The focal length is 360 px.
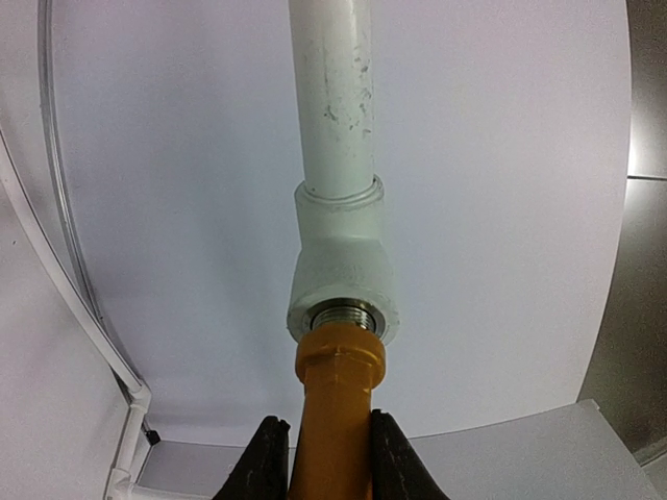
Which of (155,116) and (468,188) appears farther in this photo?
(468,188)

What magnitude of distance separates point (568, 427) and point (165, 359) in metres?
0.820

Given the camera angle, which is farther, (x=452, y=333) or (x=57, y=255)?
(x=452, y=333)

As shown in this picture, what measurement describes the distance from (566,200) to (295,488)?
578mm

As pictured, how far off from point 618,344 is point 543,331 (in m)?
0.313

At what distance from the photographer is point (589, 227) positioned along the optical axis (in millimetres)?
494

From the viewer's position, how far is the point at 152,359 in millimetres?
568

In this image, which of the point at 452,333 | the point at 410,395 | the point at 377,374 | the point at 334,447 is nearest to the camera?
the point at 334,447

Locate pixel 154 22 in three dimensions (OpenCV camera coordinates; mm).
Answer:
(-231, -308, 379)

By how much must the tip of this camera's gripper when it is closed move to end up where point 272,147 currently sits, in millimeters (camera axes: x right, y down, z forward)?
(-71, -185, 354)

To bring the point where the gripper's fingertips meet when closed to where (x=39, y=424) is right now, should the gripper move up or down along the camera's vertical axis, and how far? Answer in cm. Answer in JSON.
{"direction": "down", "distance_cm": 16.9}

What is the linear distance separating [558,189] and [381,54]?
13.09 inches

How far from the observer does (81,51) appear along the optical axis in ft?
1.256

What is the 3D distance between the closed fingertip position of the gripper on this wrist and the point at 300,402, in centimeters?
55.2

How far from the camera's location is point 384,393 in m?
0.597

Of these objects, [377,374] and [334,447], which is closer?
[334,447]

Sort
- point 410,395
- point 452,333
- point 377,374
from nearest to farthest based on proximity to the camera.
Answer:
point 377,374 → point 452,333 → point 410,395

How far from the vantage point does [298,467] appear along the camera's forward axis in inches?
2.86

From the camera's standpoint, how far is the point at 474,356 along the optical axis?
1.883ft

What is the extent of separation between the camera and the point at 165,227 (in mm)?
483

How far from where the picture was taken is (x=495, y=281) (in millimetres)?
523

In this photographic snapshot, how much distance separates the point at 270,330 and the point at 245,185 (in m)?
0.226

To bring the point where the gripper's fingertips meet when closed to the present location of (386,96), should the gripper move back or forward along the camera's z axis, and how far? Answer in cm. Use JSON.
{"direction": "forward", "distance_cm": 33.4}

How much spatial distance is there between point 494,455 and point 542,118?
0.609 m

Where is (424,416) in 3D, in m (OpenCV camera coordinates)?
(0.189, 0.317, 0.622)

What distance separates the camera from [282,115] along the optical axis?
43.4 centimetres

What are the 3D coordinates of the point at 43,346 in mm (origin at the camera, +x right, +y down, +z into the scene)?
(-370, 125, 359)
